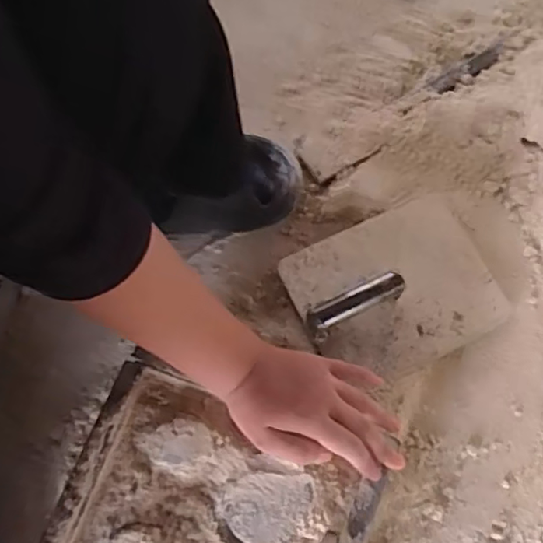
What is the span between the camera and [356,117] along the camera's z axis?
26.24 inches

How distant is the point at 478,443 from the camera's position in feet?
1.900

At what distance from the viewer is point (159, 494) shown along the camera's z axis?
50.4cm

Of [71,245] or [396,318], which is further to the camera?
[396,318]

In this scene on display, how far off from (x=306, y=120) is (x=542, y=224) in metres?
0.292

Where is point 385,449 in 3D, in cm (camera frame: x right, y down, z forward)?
(9.3, 14.3, 46.5)

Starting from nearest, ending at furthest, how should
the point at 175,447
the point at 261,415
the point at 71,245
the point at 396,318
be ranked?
the point at 71,245
the point at 261,415
the point at 175,447
the point at 396,318

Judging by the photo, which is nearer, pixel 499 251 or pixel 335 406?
pixel 335 406

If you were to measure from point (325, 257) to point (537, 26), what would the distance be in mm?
375

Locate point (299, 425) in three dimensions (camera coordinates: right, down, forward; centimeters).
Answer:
(2.3, 11.7, 44.7)

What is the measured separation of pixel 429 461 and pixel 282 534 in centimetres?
18.4

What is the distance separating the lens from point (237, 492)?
19.12 inches

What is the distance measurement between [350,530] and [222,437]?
0.127 m

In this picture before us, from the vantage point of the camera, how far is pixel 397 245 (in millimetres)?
633

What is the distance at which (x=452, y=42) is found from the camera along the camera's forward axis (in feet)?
2.253

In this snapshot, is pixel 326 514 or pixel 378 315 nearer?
pixel 326 514

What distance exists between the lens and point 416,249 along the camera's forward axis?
63.2 centimetres

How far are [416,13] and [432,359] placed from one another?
42.6 cm

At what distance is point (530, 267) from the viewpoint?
61.7 cm

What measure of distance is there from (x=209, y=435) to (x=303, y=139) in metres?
0.348

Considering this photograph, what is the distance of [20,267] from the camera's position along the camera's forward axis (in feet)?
1.135

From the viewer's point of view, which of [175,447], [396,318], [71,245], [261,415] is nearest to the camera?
[71,245]

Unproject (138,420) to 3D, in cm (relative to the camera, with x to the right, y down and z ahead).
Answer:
(-10.9, 12.7, 51.8)
